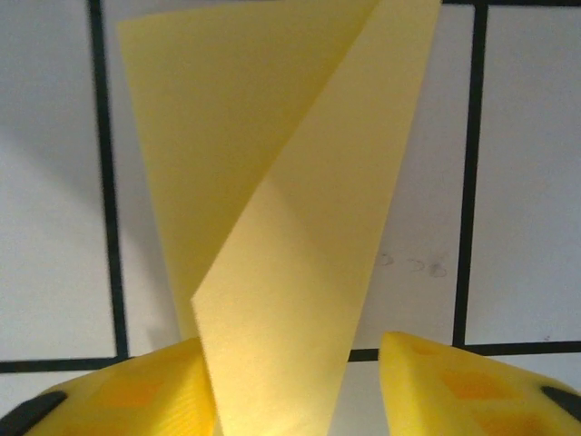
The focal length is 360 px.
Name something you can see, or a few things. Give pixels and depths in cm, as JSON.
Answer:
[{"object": "paper plane", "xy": [272, 182], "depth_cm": 9.5}]

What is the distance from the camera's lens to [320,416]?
10.7cm

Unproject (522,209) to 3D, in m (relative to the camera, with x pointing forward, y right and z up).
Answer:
(0.104, 0.068, 0.004)

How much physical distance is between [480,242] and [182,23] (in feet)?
0.33

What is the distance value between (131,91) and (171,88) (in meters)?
0.01

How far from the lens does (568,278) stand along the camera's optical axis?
0.11 meters

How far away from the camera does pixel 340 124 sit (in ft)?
0.31

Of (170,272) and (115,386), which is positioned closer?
(115,386)

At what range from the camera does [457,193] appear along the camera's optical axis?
102 mm

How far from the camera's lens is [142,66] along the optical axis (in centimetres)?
9.1

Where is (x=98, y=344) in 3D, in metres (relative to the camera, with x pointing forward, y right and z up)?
(0.102, -0.055, -0.035)

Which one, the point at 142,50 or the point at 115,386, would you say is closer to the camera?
the point at 115,386

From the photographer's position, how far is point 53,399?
6.3cm

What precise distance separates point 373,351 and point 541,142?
77 millimetres

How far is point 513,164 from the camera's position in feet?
0.33

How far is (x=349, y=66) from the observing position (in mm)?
94

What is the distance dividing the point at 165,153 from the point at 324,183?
43 millimetres
